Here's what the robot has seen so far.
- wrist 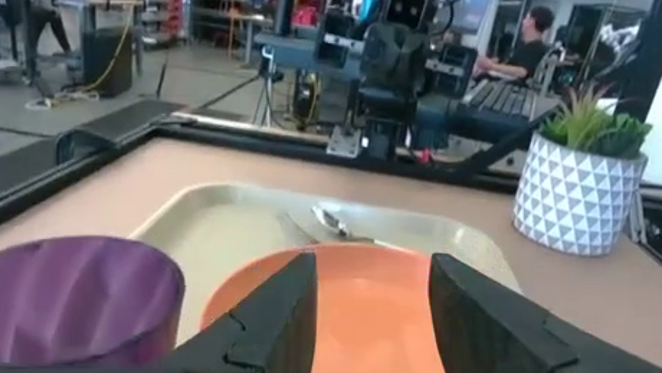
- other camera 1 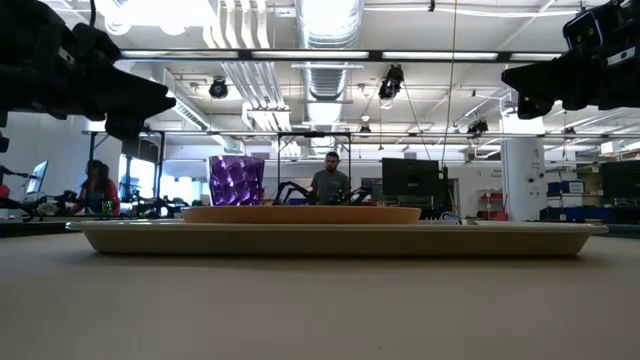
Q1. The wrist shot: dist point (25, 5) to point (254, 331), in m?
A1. 5.960 m

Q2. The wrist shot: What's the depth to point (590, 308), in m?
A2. 0.466 m

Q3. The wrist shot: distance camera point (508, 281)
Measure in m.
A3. 0.459 m

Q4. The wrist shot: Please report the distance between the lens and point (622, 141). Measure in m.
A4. 0.549 m

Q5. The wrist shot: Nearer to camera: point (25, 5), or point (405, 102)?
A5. point (405, 102)

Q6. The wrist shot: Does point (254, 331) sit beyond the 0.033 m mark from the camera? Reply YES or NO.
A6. YES

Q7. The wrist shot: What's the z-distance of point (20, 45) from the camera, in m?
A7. 4.910 m

